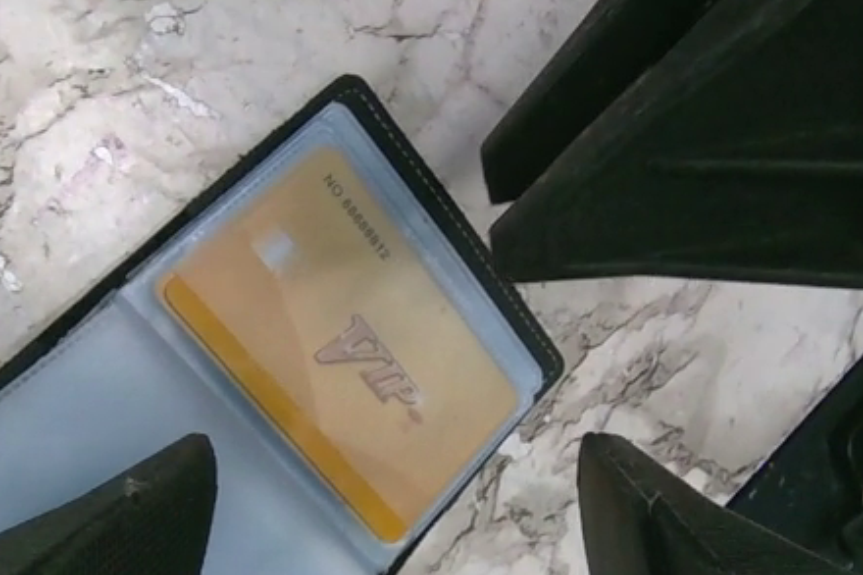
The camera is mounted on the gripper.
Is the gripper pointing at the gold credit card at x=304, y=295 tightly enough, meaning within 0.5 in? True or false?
False
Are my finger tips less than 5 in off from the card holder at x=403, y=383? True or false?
True
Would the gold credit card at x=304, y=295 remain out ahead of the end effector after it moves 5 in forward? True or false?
False
